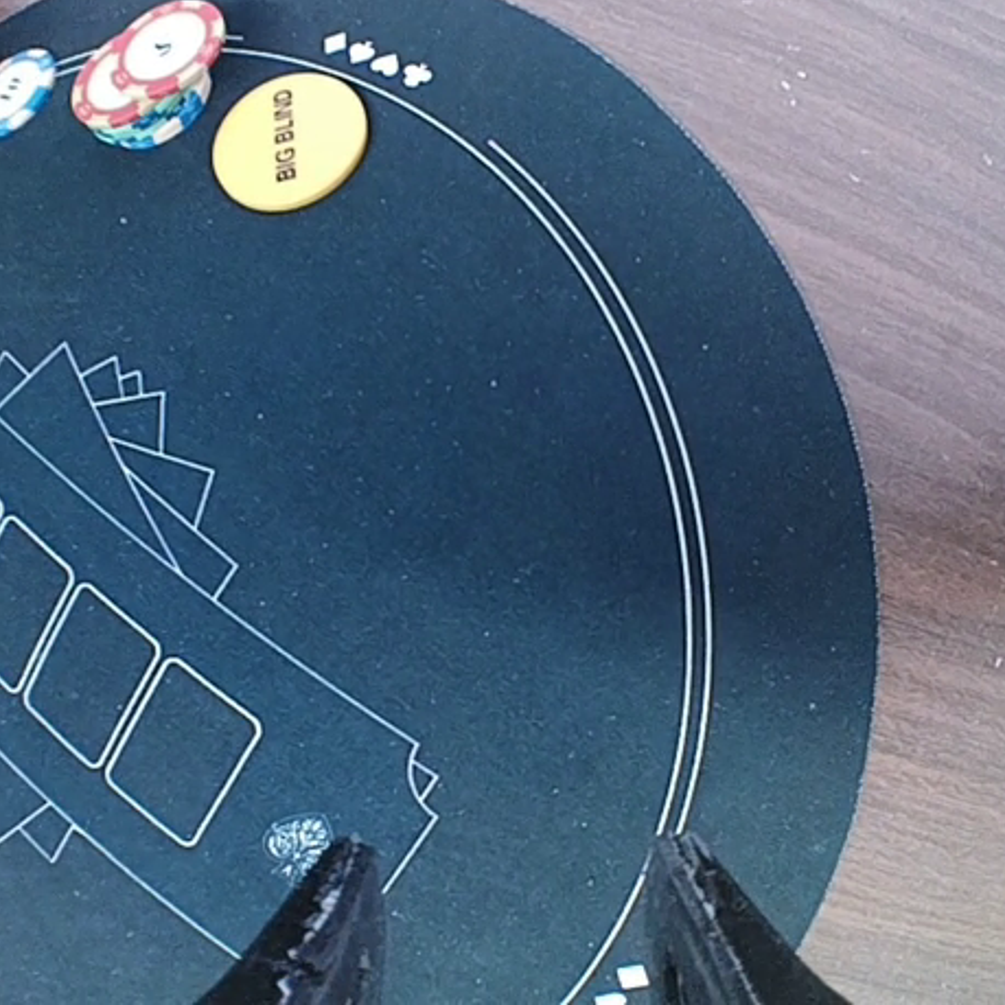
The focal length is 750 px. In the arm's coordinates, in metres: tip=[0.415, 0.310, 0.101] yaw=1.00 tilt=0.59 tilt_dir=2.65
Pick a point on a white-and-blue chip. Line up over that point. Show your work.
White-and-blue chip: at (16, 90)
Where the gripper would land: (528, 755)
Gap right in the picture: about -0.189 m
Gap up in the picture: about 0.222 m
Picture right, in the arm's axes = (cos(yaw), sin(yaw)) = (cos(1.00), sin(1.00)) = (0.540, 0.841)
Picture up, in the arm's axes = (-sin(yaw), cos(yaw)) = (-0.841, 0.540)
Move = gap right * picture right + gap up * picture up = -0.189 * (0.540, 0.841) + 0.222 * (-0.841, 0.540) = (-0.289, -0.039) m
Target = tip + move = (0.415, 0.310) + (-0.289, -0.039) = (0.126, 0.271) m
Distance to move = sqrt((-0.289)^2 + (-0.039)^2) = 0.292 m
Lined up before the move (within 0.02 m)? 0.292 >= 0.02, so no
